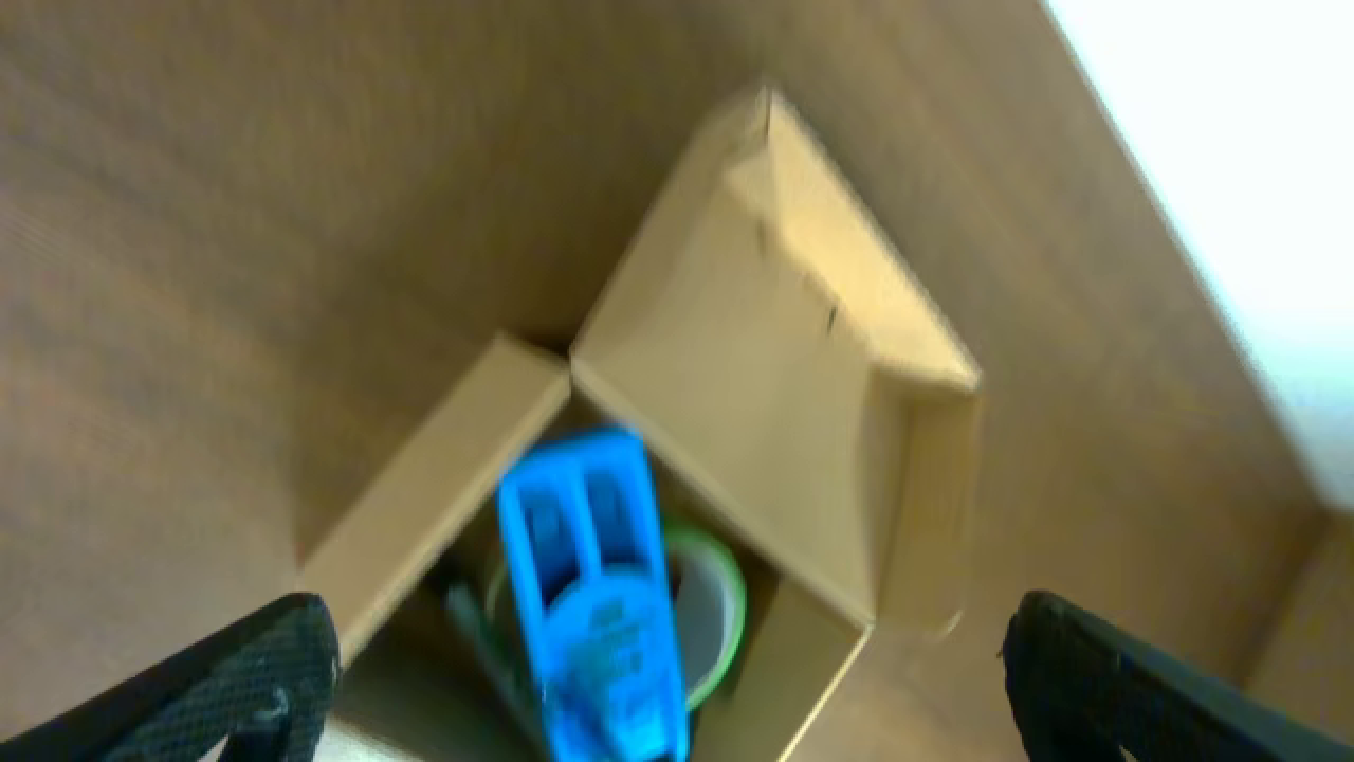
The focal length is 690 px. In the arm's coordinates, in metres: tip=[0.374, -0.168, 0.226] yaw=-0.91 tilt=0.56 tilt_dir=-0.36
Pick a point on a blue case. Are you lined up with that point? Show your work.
Blue case: pixel (580, 530)
Going straight down, the gripper lands at: (422, 373)
Gap right in the image ≈ 0.036 m
Gap up in the image ≈ -0.043 m
Image right, in the arm's axes = (cos(yaw), sin(yaw)) = (cos(-0.91), sin(-0.91)) = (0.614, -0.790)
Image up, in the arm's axes = (-sin(yaw), cos(yaw)) = (0.790, 0.614)
Move = gap right × image right + gap up × image up = 0.036 × (0.614, -0.790) + (-0.043) × (0.790, 0.614) = (-0.012, -0.055) m
New position = tip + move = (0.374, -0.168) + (-0.012, -0.055) = (0.362, -0.223) m
Distance to move = √((-0.012)² + (-0.055)²) = 0.056 m
Lined up (within 0.02 m)? 0.056 ≥ 0.02, so no
